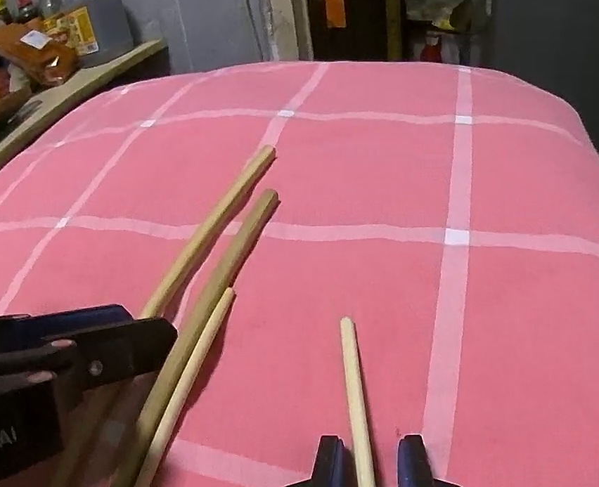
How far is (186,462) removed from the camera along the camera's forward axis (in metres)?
0.118

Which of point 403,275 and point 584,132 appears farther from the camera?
point 584,132

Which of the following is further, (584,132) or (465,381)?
(584,132)

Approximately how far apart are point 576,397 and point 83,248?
23.0cm

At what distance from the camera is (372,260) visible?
0.538ft

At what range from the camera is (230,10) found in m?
0.667

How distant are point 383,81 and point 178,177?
0.156 m

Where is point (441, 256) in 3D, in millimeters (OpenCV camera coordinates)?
(54, 4, 159)

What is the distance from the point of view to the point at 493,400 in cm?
11.4

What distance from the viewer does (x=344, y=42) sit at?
4.077ft

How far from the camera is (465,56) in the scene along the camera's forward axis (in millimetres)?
1437

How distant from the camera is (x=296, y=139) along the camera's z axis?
24.4 cm

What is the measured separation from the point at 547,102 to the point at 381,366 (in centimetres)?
24.4

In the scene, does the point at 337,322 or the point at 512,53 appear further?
the point at 512,53

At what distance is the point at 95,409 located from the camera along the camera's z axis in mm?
137

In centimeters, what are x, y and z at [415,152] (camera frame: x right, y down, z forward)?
(5.8, -4.8, 21.5)

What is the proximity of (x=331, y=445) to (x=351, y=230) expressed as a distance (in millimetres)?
96

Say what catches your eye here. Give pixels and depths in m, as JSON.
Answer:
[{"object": "pink checked cloth", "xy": [510, 326], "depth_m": 0.131}, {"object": "thinnest chopstick", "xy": [365, 452], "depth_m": 0.108}]
